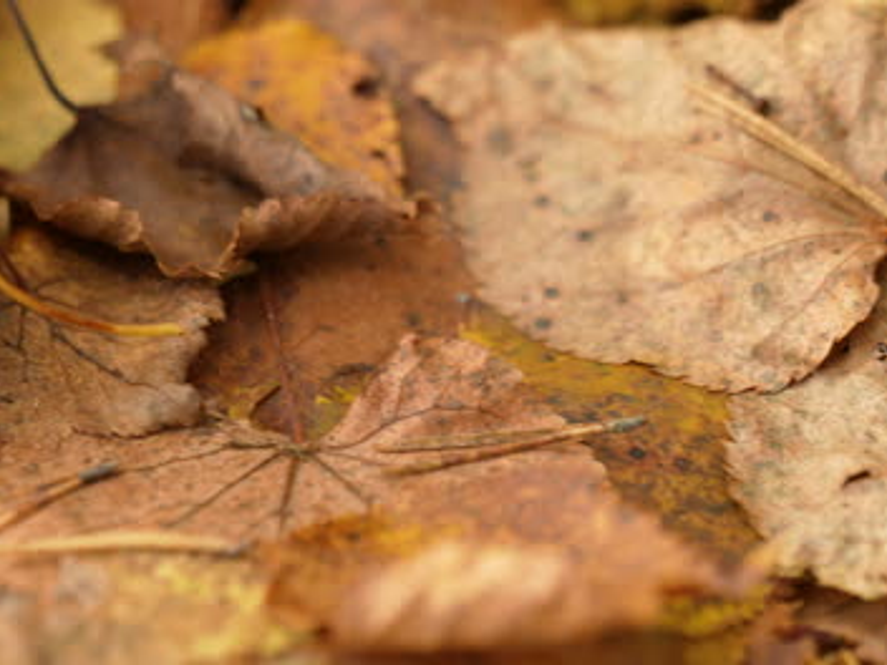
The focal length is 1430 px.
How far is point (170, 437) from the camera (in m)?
0.122
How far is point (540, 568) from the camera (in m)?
0.093
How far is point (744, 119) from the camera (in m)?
0.146
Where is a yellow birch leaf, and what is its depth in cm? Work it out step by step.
Location: (311, 94)
Edges: (220, 36), (401, 154)
Size in the image = √((401 − 220)² + (154 − 36)²) = 216 px
Physical size ≈ 2.4 cm
Distance from the camera = focal length × physical size ÷ size in the image = 1430 × 2.4 ÷ 216 = 15.9 cm
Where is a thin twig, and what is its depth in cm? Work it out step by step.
Location: (510, 447)
Edges: (386, 472), (643, 419)
Size in the image = √((643 − 386)² + (472 − 419)²) = 262 px
Physical size ≈ 2.2 cm
Distance from the camera = focal length × physical size ÷ size in the image = 1430 × 2.2 ÷ 262 = 12.0 cm
